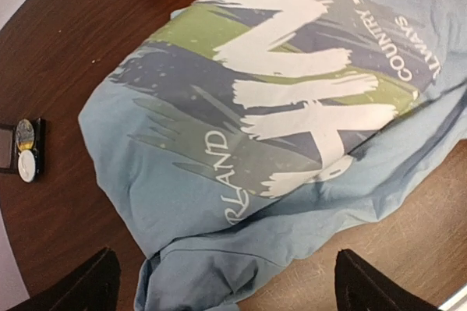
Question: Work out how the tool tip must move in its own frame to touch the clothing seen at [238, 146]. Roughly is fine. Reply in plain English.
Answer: To get to the clothing seen at [238, 146]: 1 centimetre right, 0 centimetres up and 10 centimetres forward.

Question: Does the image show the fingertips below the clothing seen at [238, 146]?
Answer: Yes.

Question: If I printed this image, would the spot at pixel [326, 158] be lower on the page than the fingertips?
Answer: No.

